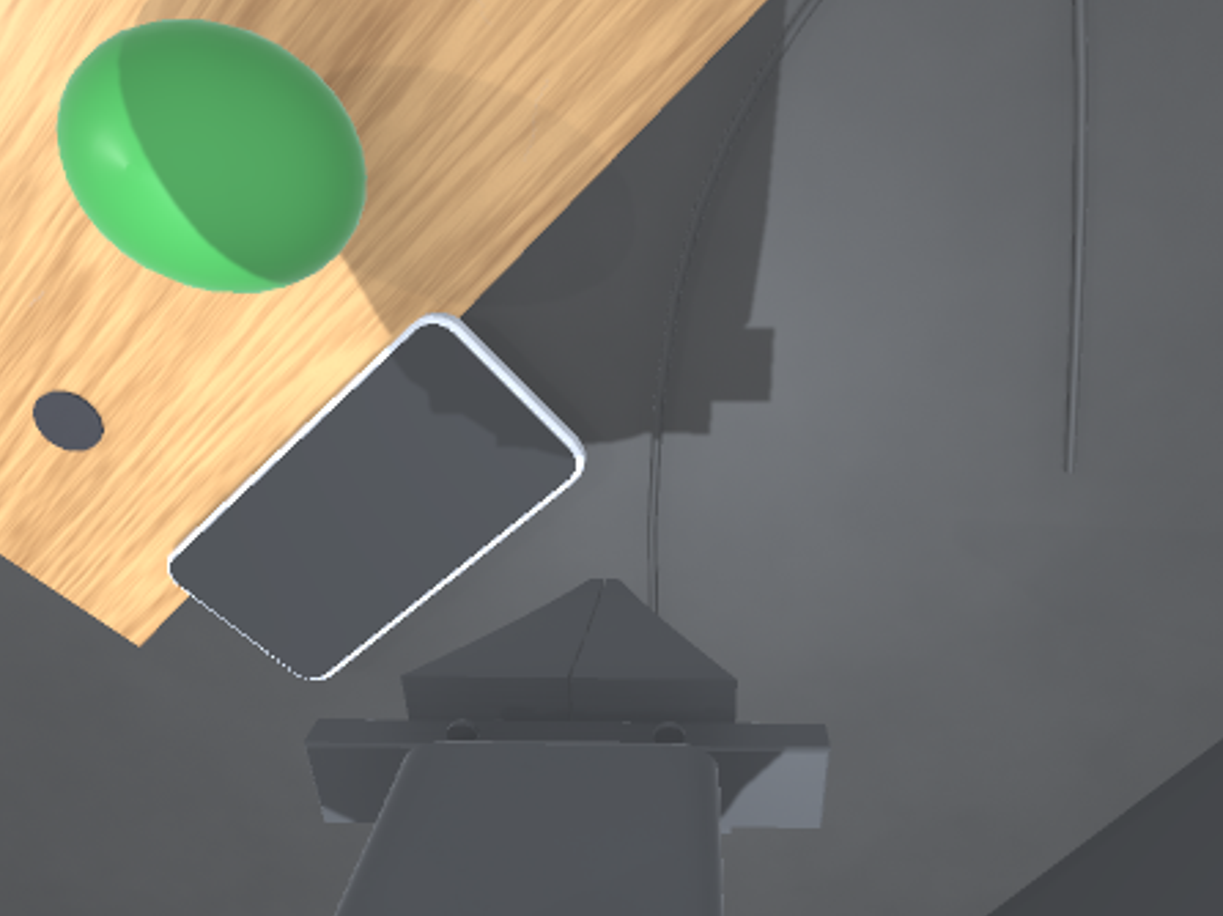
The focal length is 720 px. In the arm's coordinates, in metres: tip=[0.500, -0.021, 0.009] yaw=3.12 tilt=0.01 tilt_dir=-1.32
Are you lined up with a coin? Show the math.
Coin: at (67, 420)
Where the gripper would land: (632, 452)
Error right in the image ≈ -0.189 m
Error up in the image ≈ 0.009 m
Image right, in the arm's axes = (cos(yaw), sin(yaw)) = (cos(3.12), sin(3.12)) = (-1.000, 0.022)
Image up, in the arm's axes = (-sin(yaw), cos(yaw)) = (-0.022, -1.000)
Move = error right · image right + error up · image up = -0.189 · (-1.000, 0.022) + 0.009 · (-0.022, -1.000) = (0.189, -0.013) m
Goal = tip + move = (0.500, -0.021) + (0.189, -0.013) = (0.689, -0.034) m
Distance to move = √(0.189² + (-0.013)²) = 0.189 m
Lined up (within 0.02 m)? 0.189 ≥ 0.02, so no
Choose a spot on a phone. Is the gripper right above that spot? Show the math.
Phone: at (379, 500)
Where the gripper would land: (632, 452)
Error right in the image ≈ -0.085 m
Error up in the image ≈ -0.016 m
Image right, in the arm's axes = (cos(yaw), sin(yaw)) = (cos(3.12), sin(3.12)) = (-1.000, 0.022)
Image up, in the arm's axes = (-sin(yaw), cos(yaw)) = (-0.022, -1.000)
Move = error right · image right + error up · image up = -0.085 · (-1.000, 0.022) + (-0.016) · (-0.022, -1.000) = (0.085, 0.014) m
Goal = tip + move = (0.500, -0.021) + (0.085, 0.014) = (0.585, -0.007) m
Distance to move = √(0.085² + 0.014²) = 0.086 m
Lined up (within 0.02 m)? 0.086 ≥ 0.02, so no
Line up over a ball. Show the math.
Ball: at (212, 154)
Where the gripper would land: (632, 452)
Error right in the image ≈ -0.082 m
Error up in the image ≈ 0.096 m
Image right, in the arm's axes = (cos(yaw), sin(yaw)) = (cos(3.12), sin(3.12)) = (-1.000, 0.022)
Image up, in the arm's axes = (-sin(yaw), cos(yaw)) = (-0.022, -1.000)
Move = error right · image right + error up · image up = -0.082 · (-1.000, 0.022) + 0.096 · (-0.022, -1.000) = (0.080, -0.098) m
Goal = tip + move = (0.500, -0.021) + (0.080, -0.098) = (0.580, -0.119) m
Distance to move = √(0.080² + (-0.098)²) = 0.127 m
Lined up before the move (within 0.02 m)? 0.127 ≥ 0.02, so no
